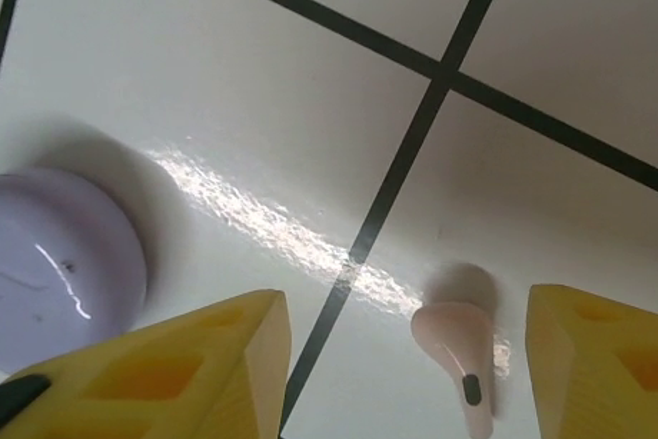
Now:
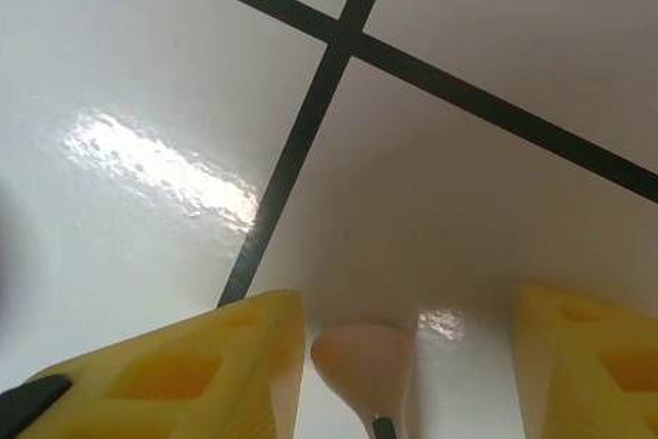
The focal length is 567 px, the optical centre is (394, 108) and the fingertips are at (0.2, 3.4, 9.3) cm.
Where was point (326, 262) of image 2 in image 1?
[424, 252]
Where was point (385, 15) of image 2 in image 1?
[478, 56]
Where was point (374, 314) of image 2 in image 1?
[462, 295]
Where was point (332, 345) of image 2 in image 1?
[428, 319]
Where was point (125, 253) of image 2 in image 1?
[261, 240]
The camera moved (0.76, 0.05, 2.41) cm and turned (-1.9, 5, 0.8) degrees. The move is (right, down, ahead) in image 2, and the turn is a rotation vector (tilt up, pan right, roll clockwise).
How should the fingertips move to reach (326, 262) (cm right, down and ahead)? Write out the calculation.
Match in image 1: (424, 252)
Lens distortion: small
Corrected for the turn = (424, 252) rotated by (1.9, -5, -0.8) degrees = (376, 232)
Shift in x = 376 - 326 = 50 px
Pixels from centre = 376 - 394 = -18 px
Depth = (focal length × move right - pixels from centre × move ahead) / shift = (567 × 0.76 - (-18) × 2.41) / 50 = (430.92 - (-43.38)) / 50 = 474.3 / 50 = 9.5 cm
Right of the camera = (x - centre x) × depth / focal length = (326 - 394) × 9.5 / 567 = -1.1 cm
Down from the camera = (y - centre y) × depth / focal length = (262 - 108) × 9.5 / 567 = 2.6 cm
From the fingertips = (right, down, depth) - fingertips = (-1.1, 2.6, 9.5) - (0.2, 3.4, 9.3) = (-1.3, -0.8, 0.2) cm
Is that point where the fingertips would close? maybe
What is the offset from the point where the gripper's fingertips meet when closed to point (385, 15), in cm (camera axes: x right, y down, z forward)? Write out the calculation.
Match in image 1: (478, 56)
Lens distortion: small
Corrected for the turn = (478, 56) rotated by (1.9, -5, -0.8) degrees = (427, 37)
Shift in x = 427 - 385 = 42 px
Pixels from centre = 427 - 394 = 33 px
Depth = (focal length × move right - pixels from centre × move ahead) / shift = (567 × 0.76 - 33 × 2.41) / 42 = (430.92 - 79.53) / 42 = 351.39 / 42 = 8.4 cm
Right of the camera = (x - centre x) × depth / focal length = (385 - 394) × 8.4 / 567 = -0.1 cm
Down from the camera = (y - centre y) × depth / focal length = (15 - 108) × 8.4 / 567 = -1.4 cm
From the fingertips = (right, down, depth) - fingertips = (-0.1, -1.4, 8.4) - (0.2, 3.4, 9.3) = (-0.3, -4.8, -0.9) cm
Is that point where the fingertips would close? no
